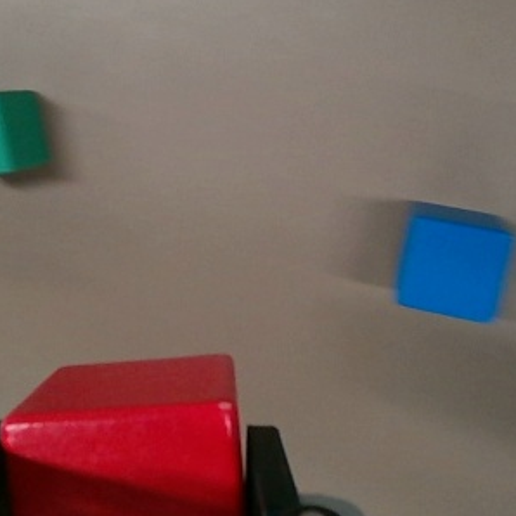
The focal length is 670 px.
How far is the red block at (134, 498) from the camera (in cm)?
14.6
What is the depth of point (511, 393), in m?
0.394
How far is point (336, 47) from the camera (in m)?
0.385
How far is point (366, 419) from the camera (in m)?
0.424
